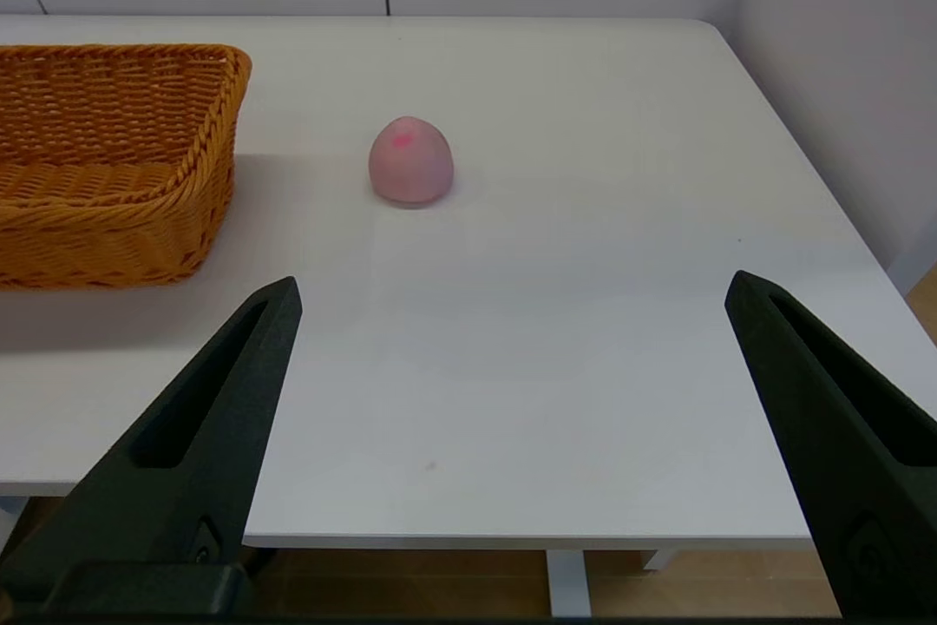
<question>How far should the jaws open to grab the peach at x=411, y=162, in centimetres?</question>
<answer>About 6.0 centimeters across.</answer>
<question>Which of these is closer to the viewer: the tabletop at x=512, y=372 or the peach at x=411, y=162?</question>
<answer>That's the tabletop.</answer>
